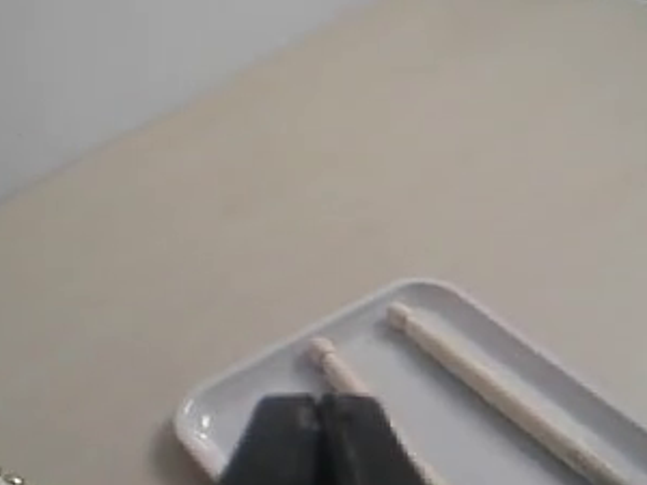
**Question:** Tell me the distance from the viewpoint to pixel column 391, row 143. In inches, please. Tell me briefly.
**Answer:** The range from the camera to pixel column 391, row 143 is 28.6 in.

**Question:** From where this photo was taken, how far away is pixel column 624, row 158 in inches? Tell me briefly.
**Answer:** Relative to the camera, pixel column 624, row 158 sits at a depth of 27.6 in.

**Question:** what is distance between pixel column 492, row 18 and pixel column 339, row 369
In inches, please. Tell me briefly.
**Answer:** Pixel column 492, row 18 and pixel column 339, row 369 are 17.2 in apart.

